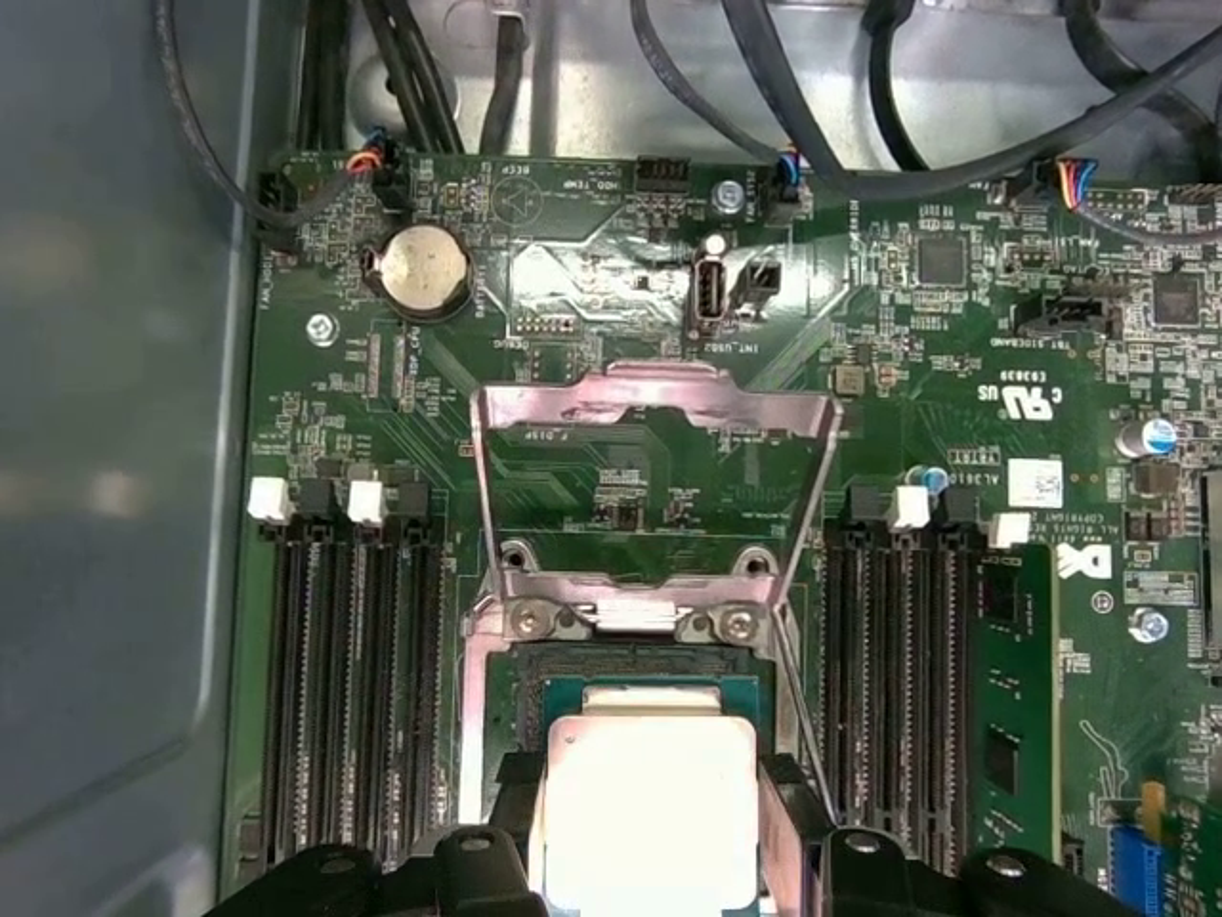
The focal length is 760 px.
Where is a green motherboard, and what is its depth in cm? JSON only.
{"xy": [1003, 679], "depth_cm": 15.7}
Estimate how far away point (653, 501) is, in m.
0.175
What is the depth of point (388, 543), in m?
0.169
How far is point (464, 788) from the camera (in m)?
0.168
